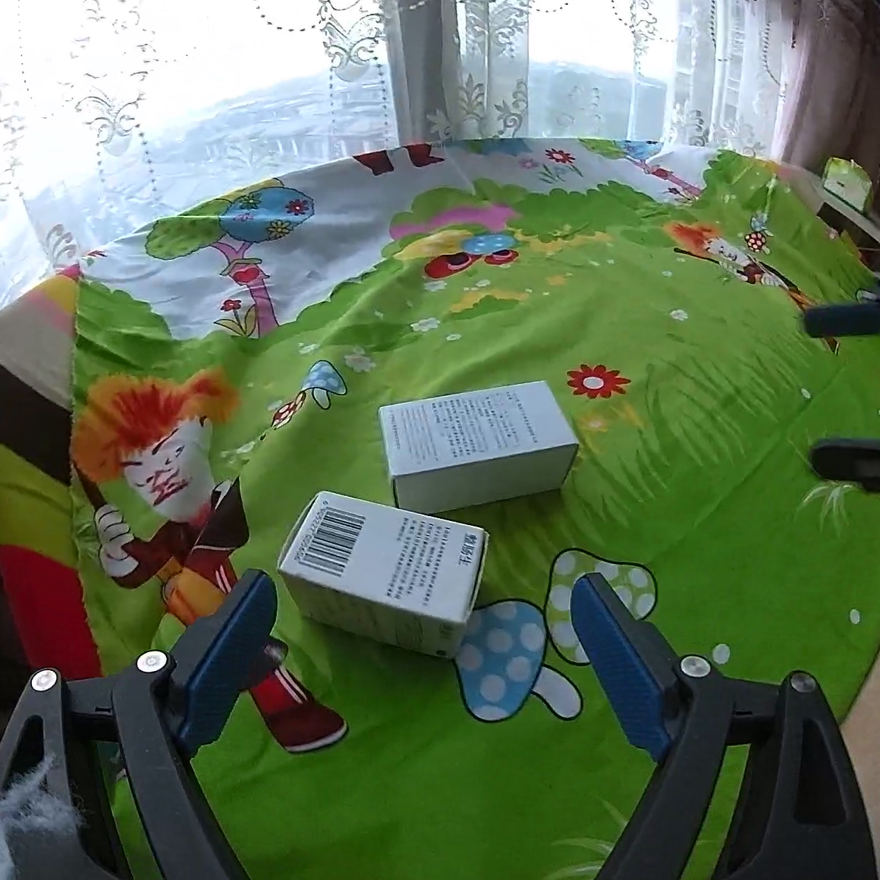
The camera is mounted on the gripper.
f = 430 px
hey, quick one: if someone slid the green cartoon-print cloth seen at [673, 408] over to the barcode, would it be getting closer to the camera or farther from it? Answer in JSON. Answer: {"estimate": "closer"}
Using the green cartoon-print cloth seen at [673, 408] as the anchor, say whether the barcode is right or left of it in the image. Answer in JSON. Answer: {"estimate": "left"}
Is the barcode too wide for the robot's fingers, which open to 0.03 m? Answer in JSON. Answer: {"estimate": false}
